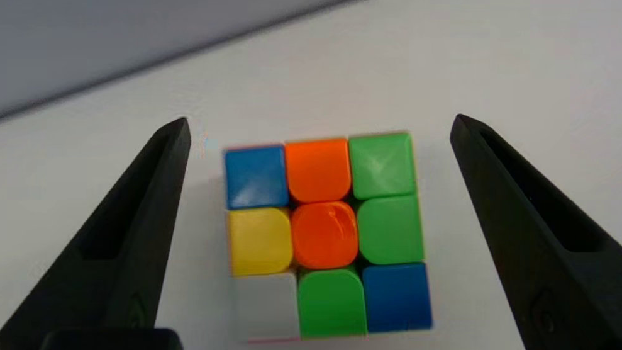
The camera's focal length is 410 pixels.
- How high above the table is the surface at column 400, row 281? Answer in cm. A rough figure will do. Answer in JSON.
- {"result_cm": 7}
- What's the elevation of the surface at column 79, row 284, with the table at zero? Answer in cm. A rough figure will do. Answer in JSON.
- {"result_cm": 12}
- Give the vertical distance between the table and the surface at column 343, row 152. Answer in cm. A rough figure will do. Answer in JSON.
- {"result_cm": 7}
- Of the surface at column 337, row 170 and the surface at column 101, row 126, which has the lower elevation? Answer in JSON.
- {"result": "surface at column 101, row 126"}
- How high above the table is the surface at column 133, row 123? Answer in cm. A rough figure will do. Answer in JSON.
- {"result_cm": 0}
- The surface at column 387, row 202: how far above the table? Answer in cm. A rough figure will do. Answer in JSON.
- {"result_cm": 6}
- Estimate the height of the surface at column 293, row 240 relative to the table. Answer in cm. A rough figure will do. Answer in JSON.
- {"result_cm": 7}
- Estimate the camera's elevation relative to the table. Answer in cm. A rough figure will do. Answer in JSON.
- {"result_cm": 18}
